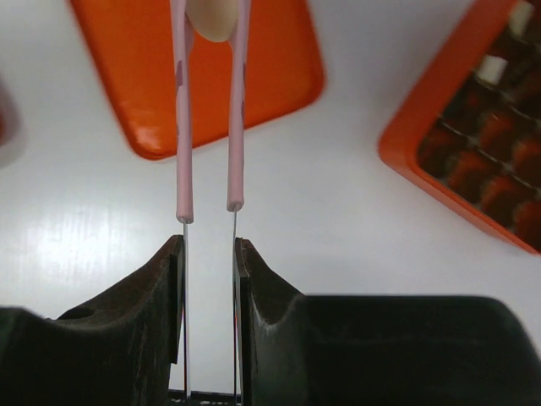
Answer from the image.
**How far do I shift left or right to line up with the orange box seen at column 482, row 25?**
21.1 centimetres right

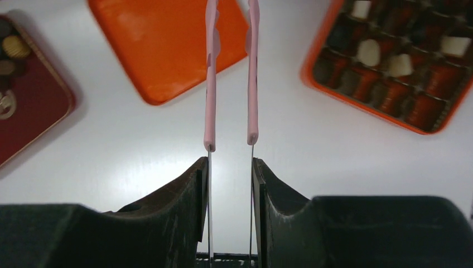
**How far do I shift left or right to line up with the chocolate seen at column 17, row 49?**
31.9 centimetres left

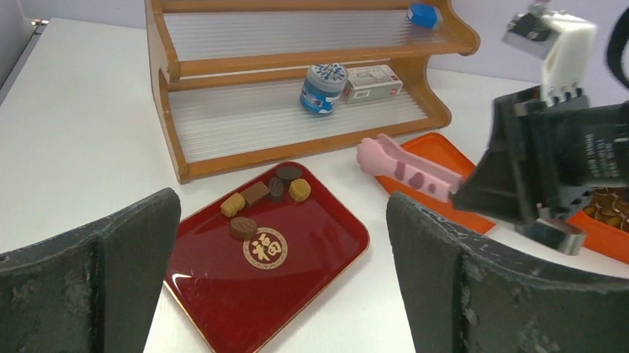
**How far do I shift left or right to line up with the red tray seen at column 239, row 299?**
5.8 centimetres left

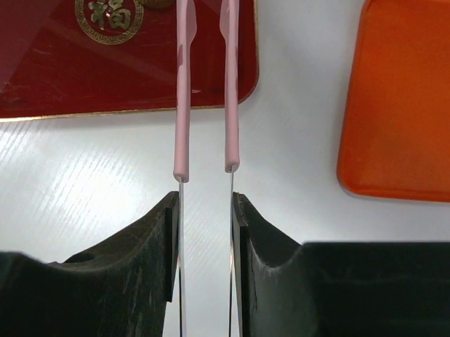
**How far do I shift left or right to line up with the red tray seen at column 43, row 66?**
14.3 centimetres left

